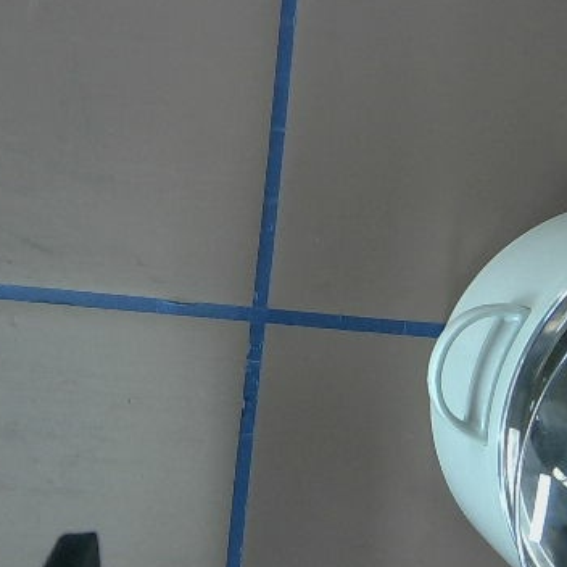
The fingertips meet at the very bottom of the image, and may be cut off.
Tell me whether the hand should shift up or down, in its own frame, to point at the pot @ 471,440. down
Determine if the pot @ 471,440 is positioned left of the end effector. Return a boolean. false
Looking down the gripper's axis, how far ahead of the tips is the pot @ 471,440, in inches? 8.9
